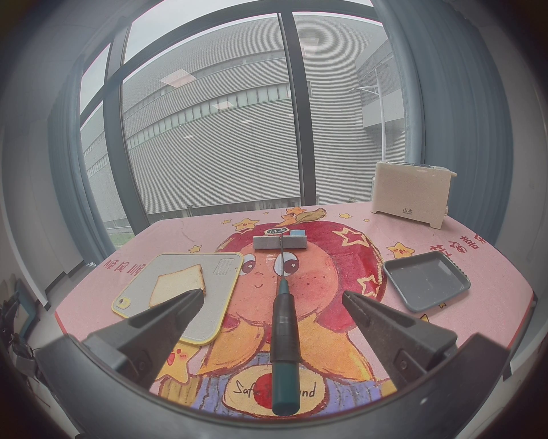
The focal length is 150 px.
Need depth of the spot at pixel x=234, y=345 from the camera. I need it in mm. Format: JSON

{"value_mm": 143}

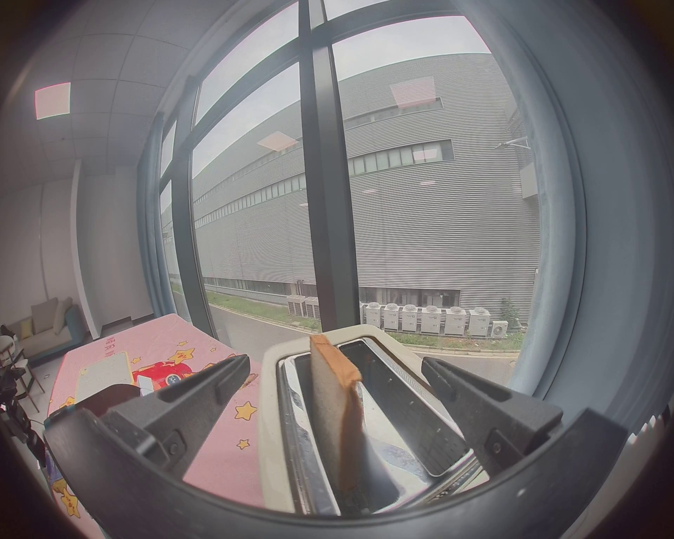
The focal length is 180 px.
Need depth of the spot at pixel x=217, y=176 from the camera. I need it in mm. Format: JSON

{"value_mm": 992}

